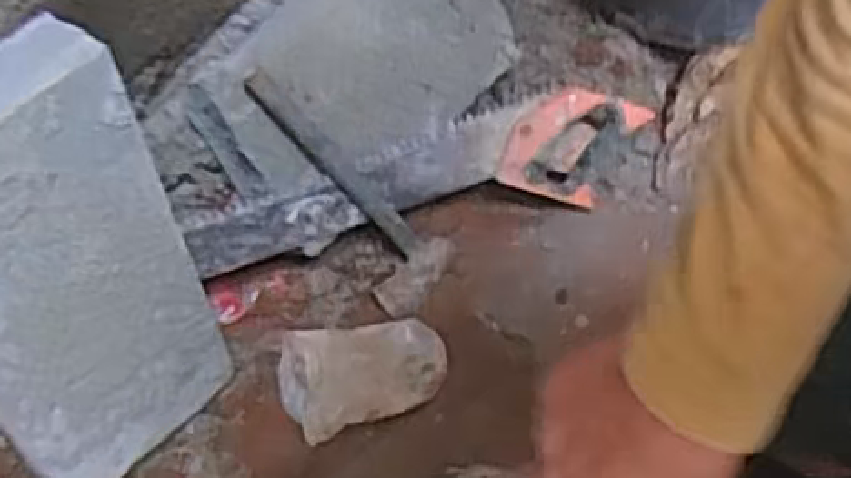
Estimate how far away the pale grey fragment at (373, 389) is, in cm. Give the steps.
Opposite edges: (276, 374), (447, 374)
True span ≈ 16.5 cm
Span in the image = 447 - 276 = 171 px
Focal length ≈ 1080 px
Distance from the camera = focal length * true span / span in the image = 1080 * 16.5 / 171 = 104.2 cm
